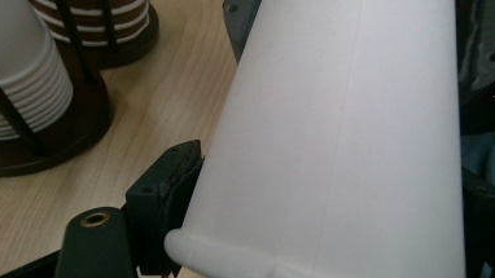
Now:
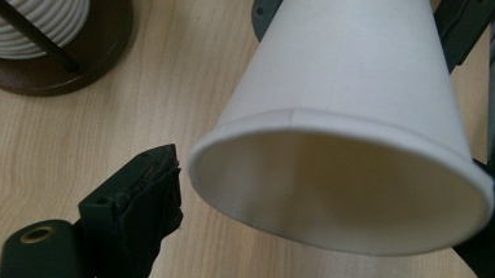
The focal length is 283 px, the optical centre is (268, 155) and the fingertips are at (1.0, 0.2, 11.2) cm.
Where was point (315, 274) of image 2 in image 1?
out of view
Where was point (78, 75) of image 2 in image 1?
[41, 159]
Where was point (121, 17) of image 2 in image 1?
[98, 114]
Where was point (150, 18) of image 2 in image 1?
[123, 118]
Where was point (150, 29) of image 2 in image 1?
[122, 126]
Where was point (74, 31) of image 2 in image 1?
[51, 120]
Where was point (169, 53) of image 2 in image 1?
[135, 147]
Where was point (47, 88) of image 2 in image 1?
[5, 168]
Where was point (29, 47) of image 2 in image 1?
[3, 130]
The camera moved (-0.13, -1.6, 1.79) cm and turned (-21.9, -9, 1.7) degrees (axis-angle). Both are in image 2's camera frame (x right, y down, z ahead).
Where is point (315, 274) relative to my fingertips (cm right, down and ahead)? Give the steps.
In image 1: out of view, so can't triangulate
Estimated depth ≈ 17.6 cm
Right of the camera = (x - centre x) × depth / focal length = (315 - 268) × 17.6 / 283 = 2.9 cm
Down from the camera = (y - centre y) × depth / focal length = (274 - 155) × 17.6 / 283 = 7.4 cm
From the fingertips = (right, down, depth) - fingertips = (2.9, 7.4, 17.6) - (1.0, 0.2, 11.2) = (1.9, 7.2, 6.4) cm
Between the fingers? no
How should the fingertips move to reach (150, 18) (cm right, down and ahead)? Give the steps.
In image 1: (123, 118)
Lens distortion: small, but the point shifts too little to triangulate reliably
Estimated depth ≈ 18.8 cm
Right of the camera = (x - centre x) × depth / focal length = (150 - 268) × 18.8 / 283 = -7.8 cm
Down from the camera = (y - centre y) × depth / focal length = (18 - 155) × 18.8 / 283 = -9.1 cm
From the fingertips = (right, down, depth) - fingertips = (-7.8, -9.1, 18.8) - (1.0, 0.2, 11.2) = (-8.8, -9.3, 7.6) cm
Between the fingers? no
